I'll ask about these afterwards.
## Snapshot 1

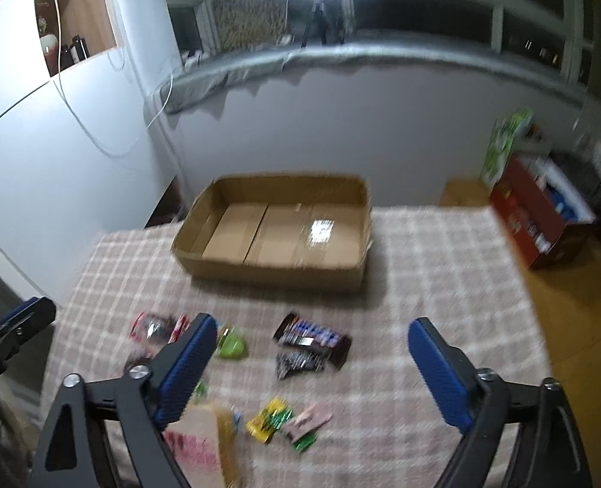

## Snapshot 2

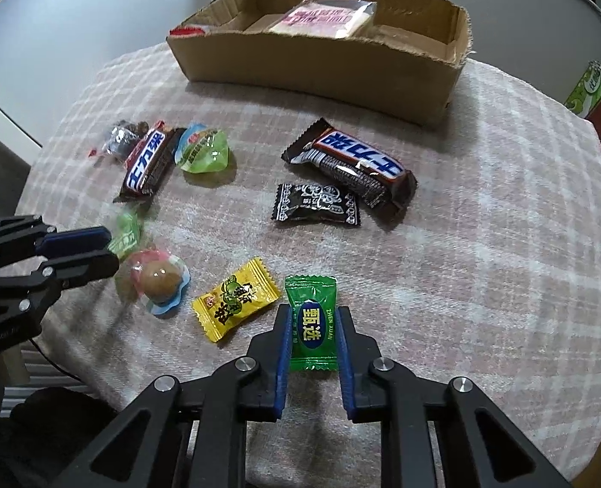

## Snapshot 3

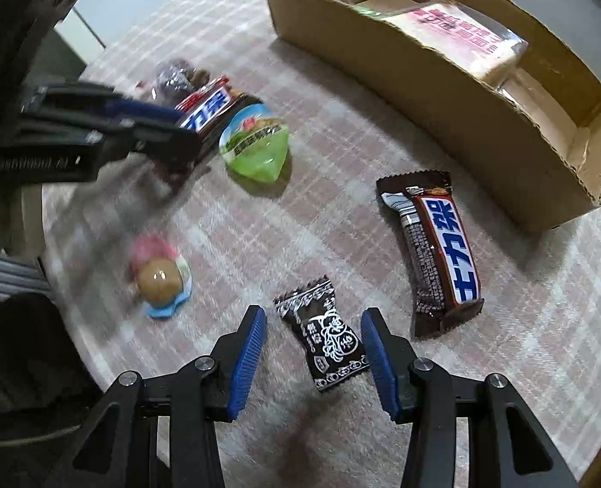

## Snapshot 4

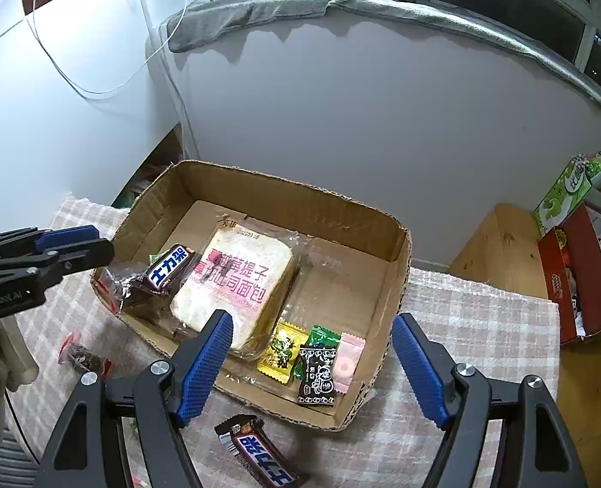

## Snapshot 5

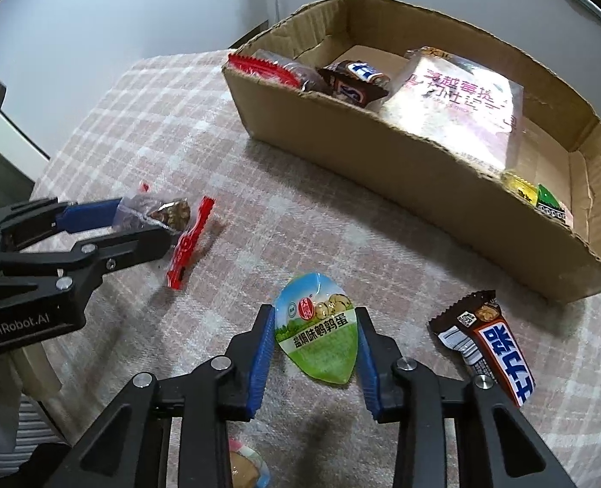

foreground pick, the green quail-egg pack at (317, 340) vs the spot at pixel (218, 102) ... green quail-egg pack at (317, 340)
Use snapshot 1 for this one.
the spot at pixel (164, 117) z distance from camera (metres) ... 0.697
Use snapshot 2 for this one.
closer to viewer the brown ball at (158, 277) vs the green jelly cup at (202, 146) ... brown ball
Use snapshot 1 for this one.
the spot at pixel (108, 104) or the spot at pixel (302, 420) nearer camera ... spot at pixel (302, 420)
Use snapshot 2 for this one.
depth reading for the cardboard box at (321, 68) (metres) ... 0.157
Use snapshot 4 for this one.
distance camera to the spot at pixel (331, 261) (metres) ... 0.250
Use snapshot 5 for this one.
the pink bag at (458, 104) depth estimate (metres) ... 0.122
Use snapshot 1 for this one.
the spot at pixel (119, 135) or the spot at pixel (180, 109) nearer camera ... spot at pixel (119, 135)
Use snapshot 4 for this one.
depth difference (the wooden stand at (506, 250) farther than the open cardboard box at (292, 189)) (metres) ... 0.286
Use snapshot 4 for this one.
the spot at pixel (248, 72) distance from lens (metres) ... 0.512
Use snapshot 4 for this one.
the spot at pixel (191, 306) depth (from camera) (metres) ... 0.204
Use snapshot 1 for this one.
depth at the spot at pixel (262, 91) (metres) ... 0.648
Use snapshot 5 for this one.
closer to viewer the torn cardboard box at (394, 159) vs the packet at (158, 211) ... torn cardboard box
